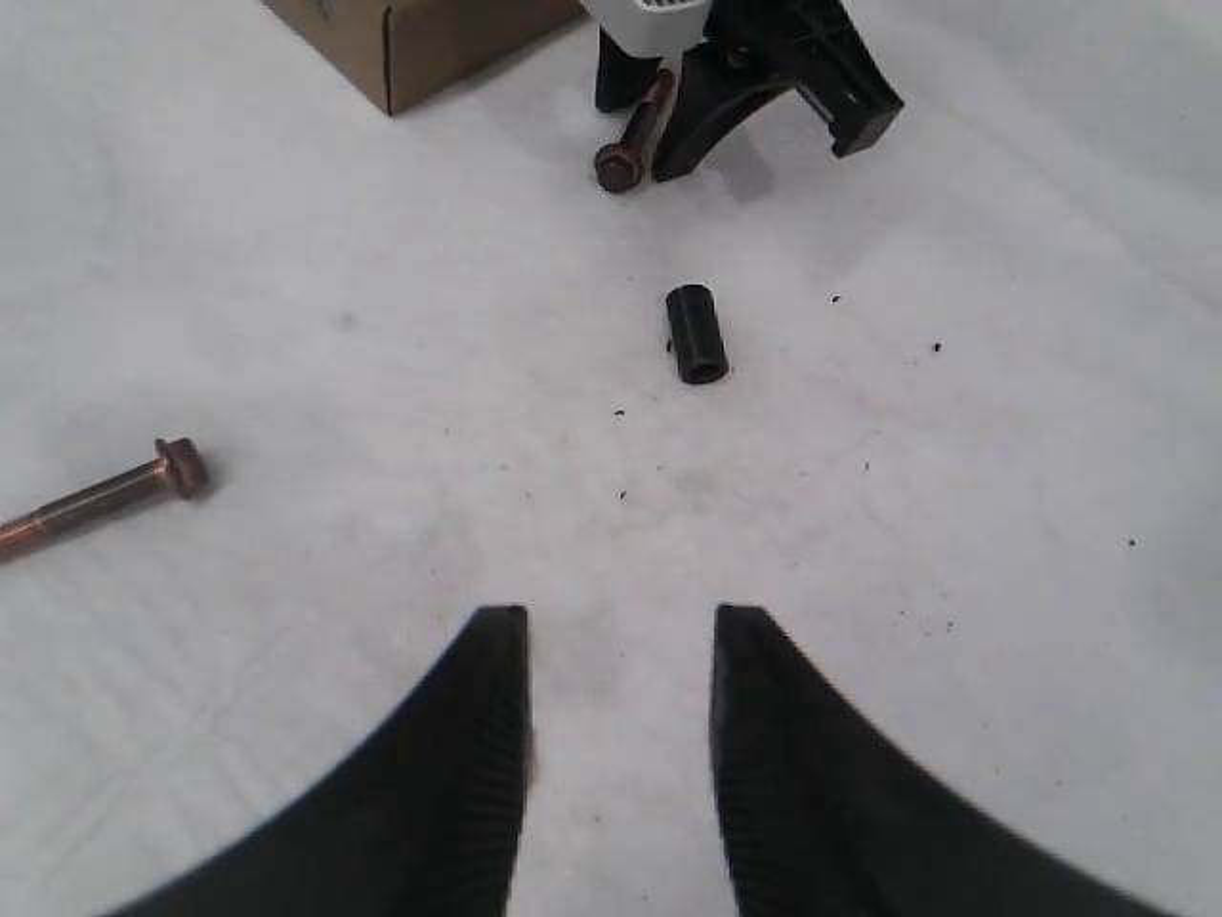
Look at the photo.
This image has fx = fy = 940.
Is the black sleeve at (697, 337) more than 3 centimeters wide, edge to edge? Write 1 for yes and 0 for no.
0

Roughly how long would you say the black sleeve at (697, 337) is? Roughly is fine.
Approximately 0.04 meters

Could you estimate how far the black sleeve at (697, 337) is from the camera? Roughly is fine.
Approximately 0.34 meters

